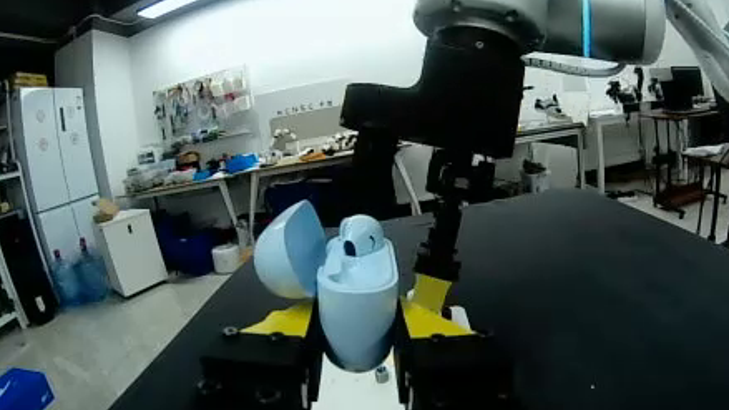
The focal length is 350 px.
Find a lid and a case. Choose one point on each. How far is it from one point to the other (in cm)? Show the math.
Lid: at (289, 251), depth ≈ 9.9 cm
Case: at (356, 296), depth ≈ 9.2 cm
Gap in the image plane ≈ 2.2 cm
Depth gap = 9.9 − 9.2 = 0.7 cm
Distance = √(gap in the image plane² + depth gap²) = √(2.2² + 0.7²) = 2.3 cm
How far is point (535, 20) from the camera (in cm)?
18.6
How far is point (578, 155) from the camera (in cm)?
220.8
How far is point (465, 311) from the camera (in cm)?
33.5
